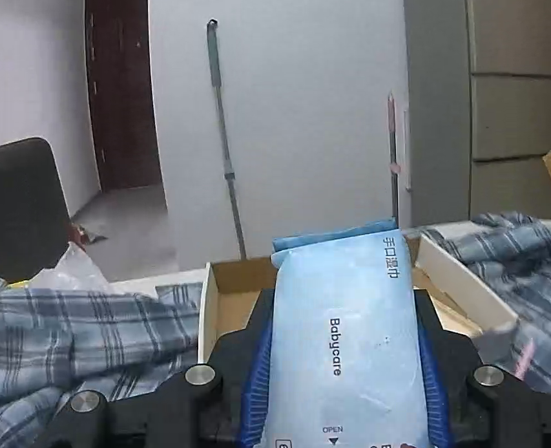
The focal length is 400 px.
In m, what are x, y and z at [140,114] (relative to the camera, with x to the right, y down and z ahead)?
(-1.398, -1.067, 3.765)

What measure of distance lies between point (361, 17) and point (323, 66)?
24.1cm

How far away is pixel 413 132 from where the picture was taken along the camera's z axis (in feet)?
4.676

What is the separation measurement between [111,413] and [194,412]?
0.021 meters

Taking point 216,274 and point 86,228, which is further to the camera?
point 86,228

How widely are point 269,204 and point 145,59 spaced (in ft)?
9.520

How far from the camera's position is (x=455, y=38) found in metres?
0.976

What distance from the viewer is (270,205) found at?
150.0 cm

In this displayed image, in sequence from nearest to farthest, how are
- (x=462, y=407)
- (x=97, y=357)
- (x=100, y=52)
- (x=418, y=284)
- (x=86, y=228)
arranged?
(x=462, y=407)
(x=97, y=357)
(x=418, y=284)
(x=86, y=228)
(x=100, y=52)

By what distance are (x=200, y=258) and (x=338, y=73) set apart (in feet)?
2.884

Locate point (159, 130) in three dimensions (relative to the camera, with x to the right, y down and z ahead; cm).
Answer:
(-42.6, -32.8, 137.0)

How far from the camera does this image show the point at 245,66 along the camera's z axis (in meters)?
1.328

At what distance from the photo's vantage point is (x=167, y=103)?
4.408 ft

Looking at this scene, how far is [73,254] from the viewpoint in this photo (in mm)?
454

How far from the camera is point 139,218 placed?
3.215m

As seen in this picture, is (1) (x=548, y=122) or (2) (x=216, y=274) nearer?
(2) (x=216, y=274)

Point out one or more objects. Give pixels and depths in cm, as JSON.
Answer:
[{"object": "pale blue wet-wipe pack", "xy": [347, 362], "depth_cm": 9.3}, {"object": "open cardboard box", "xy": [232, 285], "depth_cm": 42.0}]

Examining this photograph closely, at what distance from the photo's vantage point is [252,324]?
4.10 inches
